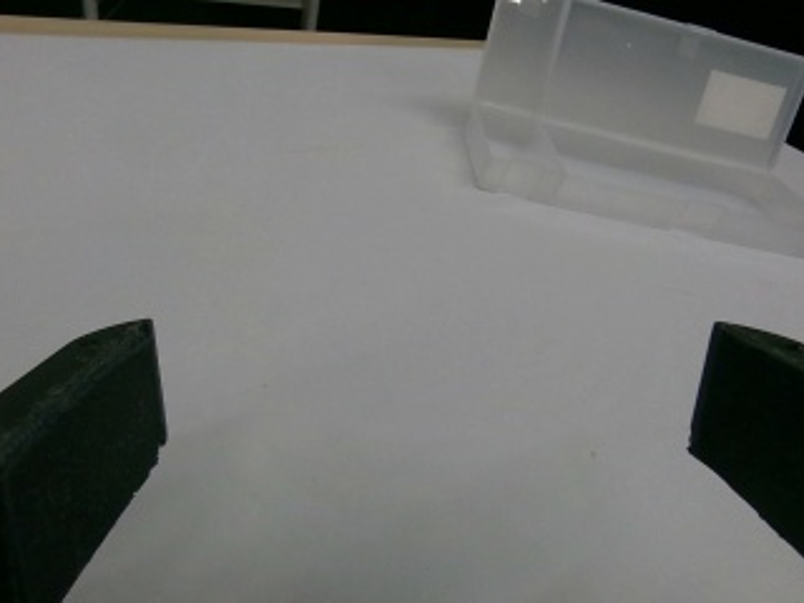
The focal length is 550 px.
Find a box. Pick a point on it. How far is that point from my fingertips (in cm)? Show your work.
Where the fingertips would meet: at (426, 338), depth ≈ 11.4 cm
Box: at (639, 114), depth ≈ 35.9 cm
Forward = object depth - fingertip depth = 35.9 - 11.4 = 24.5 cm
Right of the fingertips ≈ 16.2 cm
Down from the fingertips ≈ -13.2 cm
Distance = √(forward² + right² + down²) = √(24.5² + 16.2² + (-13.2)²) = 32.2 cm
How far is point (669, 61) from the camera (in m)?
0.344
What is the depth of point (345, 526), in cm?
14.1
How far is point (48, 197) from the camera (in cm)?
22.3
